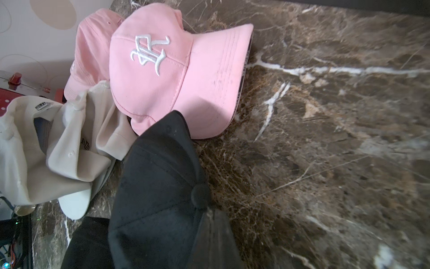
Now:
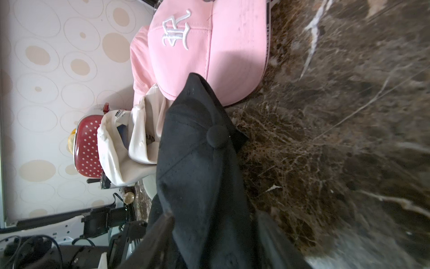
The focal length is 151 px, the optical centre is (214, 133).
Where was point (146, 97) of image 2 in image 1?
[89, 95]
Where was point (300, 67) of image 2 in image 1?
[256, 132]
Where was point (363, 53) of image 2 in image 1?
[298, 142]
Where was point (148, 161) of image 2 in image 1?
[76, 177]
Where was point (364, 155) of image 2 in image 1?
[287, 219]
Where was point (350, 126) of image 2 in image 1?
[282, 194]
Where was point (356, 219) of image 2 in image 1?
[274, 268]
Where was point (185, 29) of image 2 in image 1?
[160, 55]
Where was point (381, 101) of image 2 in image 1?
[302, 182]
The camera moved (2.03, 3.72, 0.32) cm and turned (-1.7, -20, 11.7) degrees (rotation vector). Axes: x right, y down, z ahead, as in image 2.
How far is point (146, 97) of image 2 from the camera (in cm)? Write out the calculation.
Same point in image 1: (89, 95)
Lens distortion: small
Corrected for the turn = (89, 95) rotated by (1.7, 20, -11.7) degrees = (155, 114)
Disparity in y = 114 - 97 = 17 px
Pixels from centre = 114 - 133 = -19 px
Depth = (focal length * move down - pixels from centre * move ahead) / disparity = (151 * 3.72 - (-19) * 0.32) / 17 = (561.72 - (-6.08)) / 17 = 567.8 / 17 = 33.4 cm
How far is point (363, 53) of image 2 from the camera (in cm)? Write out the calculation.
Same point in image 1: (298, 142)
Lens distortion: small, but non-square pixels can throw off triangulation
Depth ~ 11.1 cm
